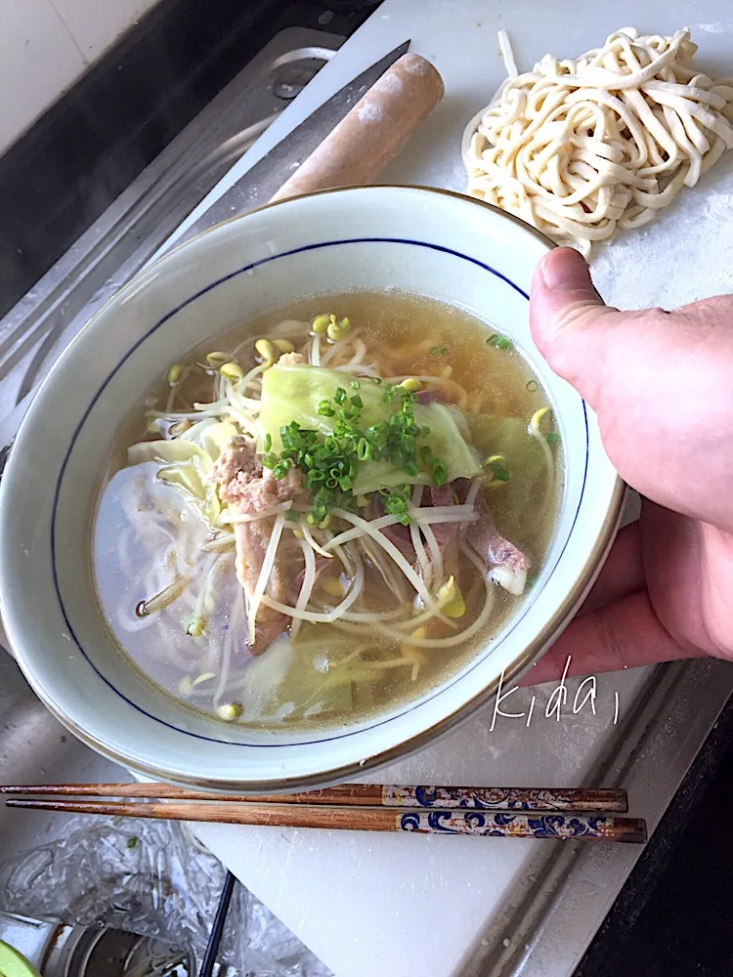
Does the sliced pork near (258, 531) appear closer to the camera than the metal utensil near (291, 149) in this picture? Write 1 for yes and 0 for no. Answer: 1
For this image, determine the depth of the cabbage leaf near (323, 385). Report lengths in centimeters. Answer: Depth: 39.0 cm.
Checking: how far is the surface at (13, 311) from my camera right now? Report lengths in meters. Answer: 0.574 m.
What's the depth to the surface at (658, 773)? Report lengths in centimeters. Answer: 39.2 cm.
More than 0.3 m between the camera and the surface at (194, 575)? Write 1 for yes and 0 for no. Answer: 1
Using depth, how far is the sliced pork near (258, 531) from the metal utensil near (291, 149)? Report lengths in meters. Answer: 0.215 m or so.
